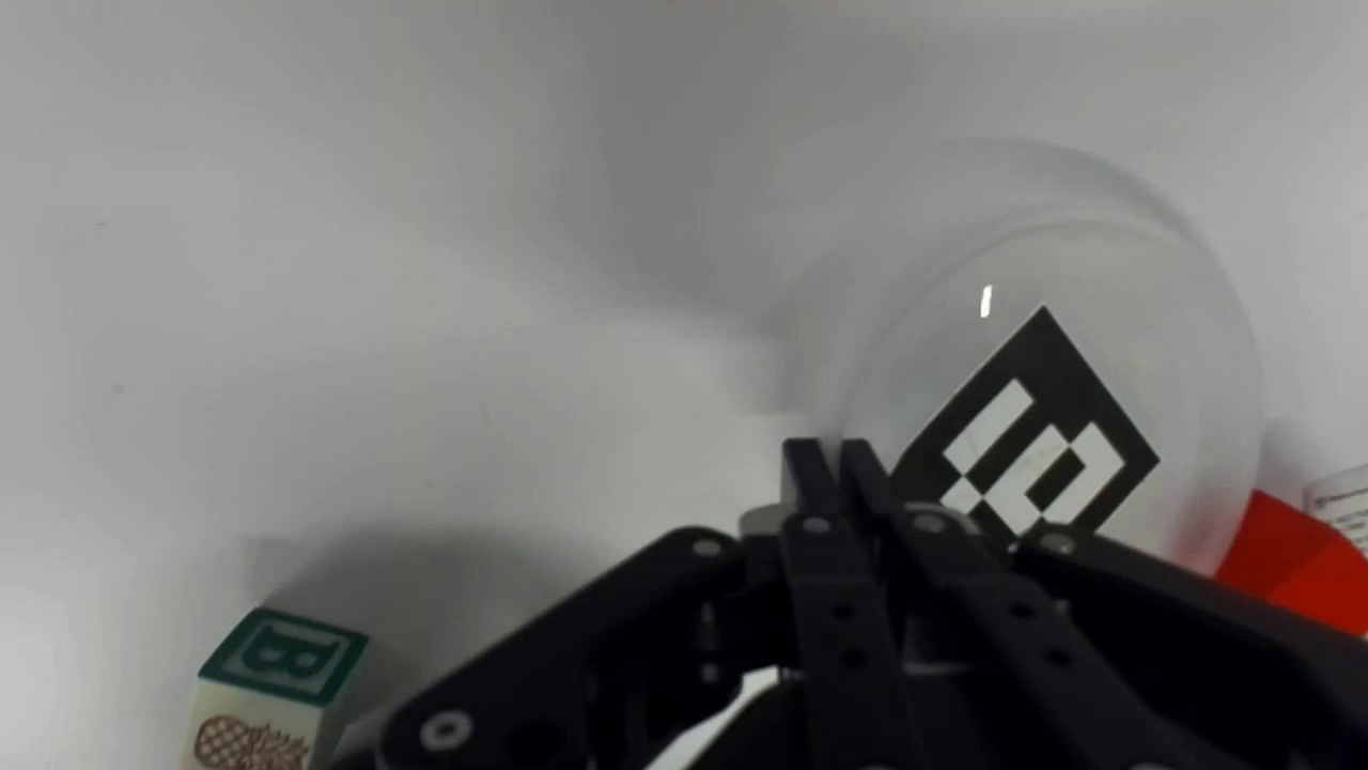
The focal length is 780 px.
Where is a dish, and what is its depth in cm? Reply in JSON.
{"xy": [1187, 290], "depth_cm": 18.9}
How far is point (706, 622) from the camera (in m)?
0.12
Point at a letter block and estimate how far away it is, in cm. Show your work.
Pixel: (267, 686)
Endpoints: (198, 680), (324, 715)
Apparent size = √((324 − 198)² + (715 − 680)²) = 131 px
True size ≈ 2.9 cm
Depth = focal length × true size / apparent size = 780 × 2.9 / 131 = 17.3 cm
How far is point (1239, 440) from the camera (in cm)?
20.0
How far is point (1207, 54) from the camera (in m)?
0.17
